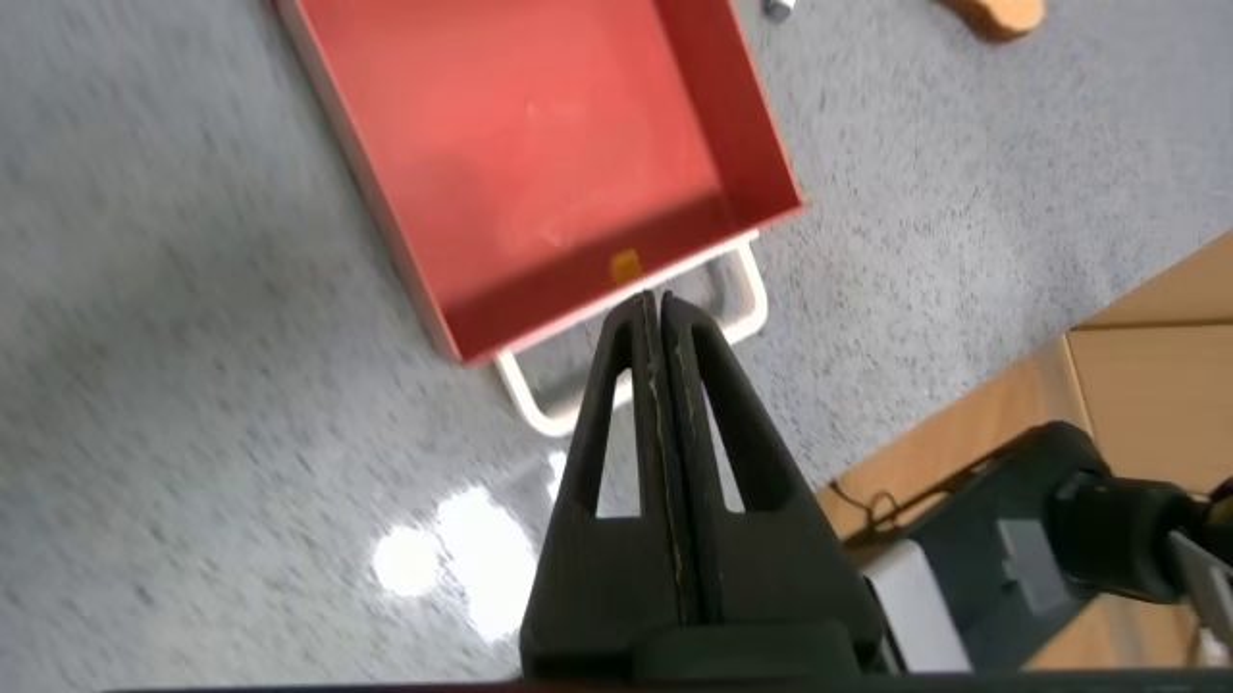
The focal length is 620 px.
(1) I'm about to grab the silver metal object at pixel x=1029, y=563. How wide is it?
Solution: 3.9 cm.
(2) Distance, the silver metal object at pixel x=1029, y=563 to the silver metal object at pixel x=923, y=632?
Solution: 11.6 cm.
